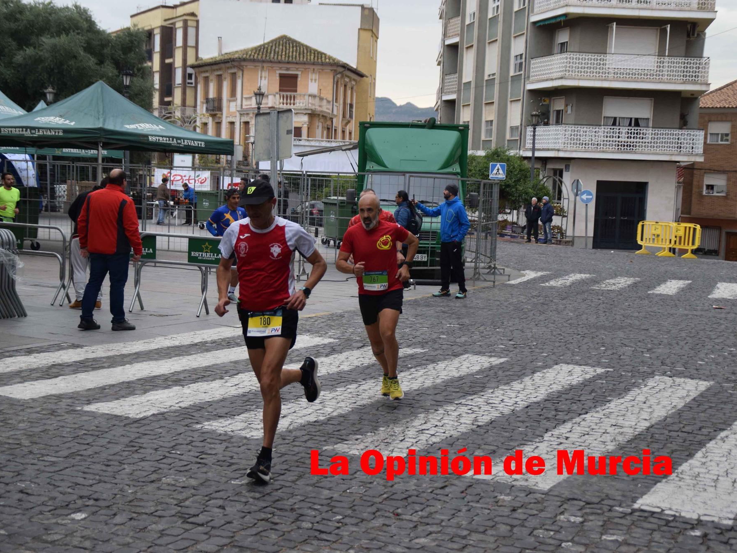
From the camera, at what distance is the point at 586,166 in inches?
1657

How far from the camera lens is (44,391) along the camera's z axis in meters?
7.39

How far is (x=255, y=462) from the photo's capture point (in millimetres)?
5583

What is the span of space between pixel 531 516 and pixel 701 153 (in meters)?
40.2

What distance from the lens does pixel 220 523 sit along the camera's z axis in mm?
4656

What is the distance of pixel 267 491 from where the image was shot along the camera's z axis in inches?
205

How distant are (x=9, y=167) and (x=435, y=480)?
20927mm

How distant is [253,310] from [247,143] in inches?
2504

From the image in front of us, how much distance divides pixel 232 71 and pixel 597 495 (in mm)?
66334

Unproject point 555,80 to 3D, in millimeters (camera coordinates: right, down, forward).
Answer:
(8671, -9086, 41751)

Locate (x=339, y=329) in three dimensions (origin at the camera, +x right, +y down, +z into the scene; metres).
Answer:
(-0.38, 0.68, 11.50)

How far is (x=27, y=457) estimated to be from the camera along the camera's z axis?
5.63 meters

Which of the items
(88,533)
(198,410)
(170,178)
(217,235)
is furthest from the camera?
(170,178)

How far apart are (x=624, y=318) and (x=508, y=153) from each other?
2794 centimetres

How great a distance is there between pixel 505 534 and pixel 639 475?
1.47 m

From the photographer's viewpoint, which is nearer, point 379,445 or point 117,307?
point 379,445

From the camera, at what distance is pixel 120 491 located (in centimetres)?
509

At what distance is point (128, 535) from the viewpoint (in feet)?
14.6

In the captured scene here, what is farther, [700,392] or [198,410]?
[700,392]

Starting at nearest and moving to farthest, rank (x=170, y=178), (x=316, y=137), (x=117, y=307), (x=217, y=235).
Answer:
1. (x=117, y=307)
2. (x=217, y=235)
3. (x=170, y=178)
4. (x=316, y=137)

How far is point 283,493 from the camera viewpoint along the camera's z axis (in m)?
5.17

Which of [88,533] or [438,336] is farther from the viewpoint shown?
[438,336]

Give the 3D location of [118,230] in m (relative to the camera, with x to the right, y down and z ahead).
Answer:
(-2.93, -0.53, 10.48)
